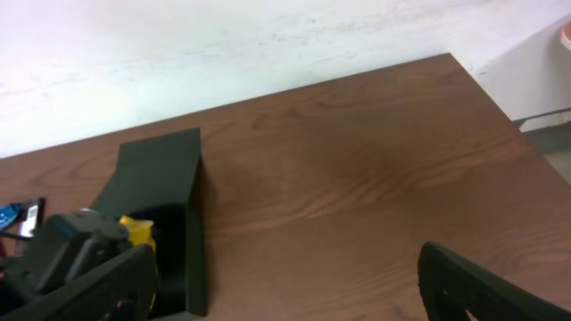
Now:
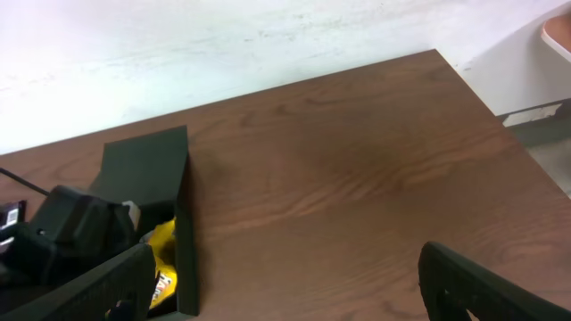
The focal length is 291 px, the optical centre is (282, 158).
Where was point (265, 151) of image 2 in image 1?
[276, 153]
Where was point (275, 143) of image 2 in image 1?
[286, 145]
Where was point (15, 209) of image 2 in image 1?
[35, 206]
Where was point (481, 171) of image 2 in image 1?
[496, 177]
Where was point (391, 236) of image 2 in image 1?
[402, 241]
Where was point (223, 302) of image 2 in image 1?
[233, 302]
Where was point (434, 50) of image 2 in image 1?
[449, 54]
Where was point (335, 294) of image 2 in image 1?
[344, 298]
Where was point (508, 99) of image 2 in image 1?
[525, 104]
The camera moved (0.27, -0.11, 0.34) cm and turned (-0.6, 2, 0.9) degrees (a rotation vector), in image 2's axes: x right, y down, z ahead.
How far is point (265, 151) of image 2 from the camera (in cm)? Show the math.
In image 1: (276, 153)
Lens distortion: small
Without the rotation = (276, 153) rotated by (0.6, -2, -0.9) degrees = (266, 150)
Parallax in x = 266 - 265 = 1 px, too small to triangulate
Depth ≈ 64.4 cm
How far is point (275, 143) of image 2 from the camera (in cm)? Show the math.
In image 1: (286, 145)
Lens distortion: small
Without the rotation = (286, 145) rotated by (0.6, -2, -0.9) degrees = (276, 142)
Parallax in x = 276 - 275 = 1 px, too small to triangulate
Depth ≈ 65.4 cm
